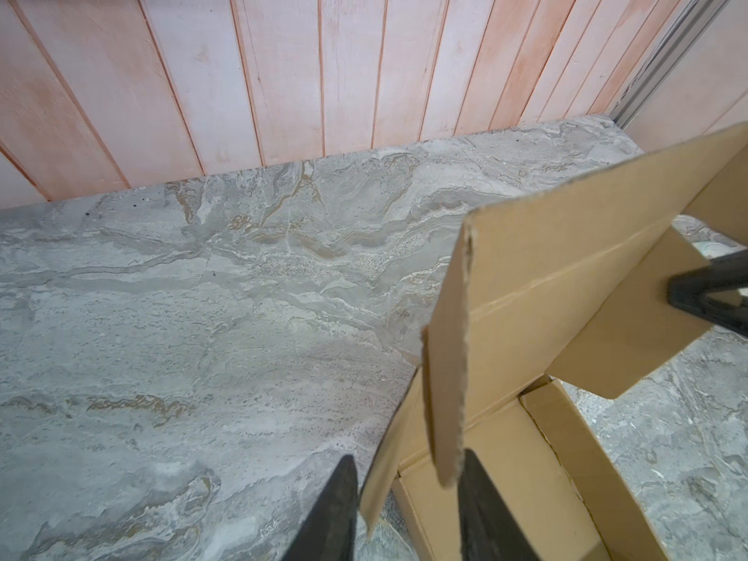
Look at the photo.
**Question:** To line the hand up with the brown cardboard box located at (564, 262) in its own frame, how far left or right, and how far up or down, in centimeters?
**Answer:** right 6.0 / up 4.4

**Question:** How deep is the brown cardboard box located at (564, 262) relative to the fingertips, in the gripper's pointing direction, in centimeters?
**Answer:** 4.6

